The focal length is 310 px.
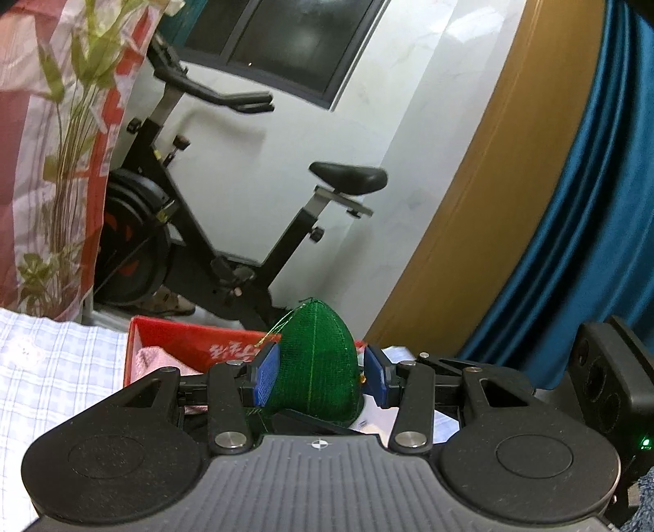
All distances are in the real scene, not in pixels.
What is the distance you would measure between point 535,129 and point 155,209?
1116 millimetres

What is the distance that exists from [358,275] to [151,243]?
73.3cm

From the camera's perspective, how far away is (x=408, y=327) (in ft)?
2.641

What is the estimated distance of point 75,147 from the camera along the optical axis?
0.467 meters

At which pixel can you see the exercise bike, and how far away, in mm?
(189,226), 909 mm

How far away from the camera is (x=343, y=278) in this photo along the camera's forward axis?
4.020ft

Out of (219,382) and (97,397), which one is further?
(97,397)

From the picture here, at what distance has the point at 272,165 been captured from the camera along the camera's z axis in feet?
3.700

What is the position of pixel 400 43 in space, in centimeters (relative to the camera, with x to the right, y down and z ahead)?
(32.8, -96.3, 95.1)

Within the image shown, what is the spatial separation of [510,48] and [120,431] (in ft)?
3.222

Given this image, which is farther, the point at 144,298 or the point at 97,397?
the point at 144,298

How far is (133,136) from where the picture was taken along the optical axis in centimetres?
75.9

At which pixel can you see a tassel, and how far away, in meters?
[315,364], 0.160 meters

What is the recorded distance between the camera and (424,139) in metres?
0.922

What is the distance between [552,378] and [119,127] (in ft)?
4.355

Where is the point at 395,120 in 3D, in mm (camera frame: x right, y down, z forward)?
(303, -640, 1108)

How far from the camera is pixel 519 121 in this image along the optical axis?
567 mm

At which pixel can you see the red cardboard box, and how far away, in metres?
(196, 348), 0.316 metres

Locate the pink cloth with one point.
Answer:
(157, 360)

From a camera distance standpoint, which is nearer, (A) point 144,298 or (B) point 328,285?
(A) point 144,298

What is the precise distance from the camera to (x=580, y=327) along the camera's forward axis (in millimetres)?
541
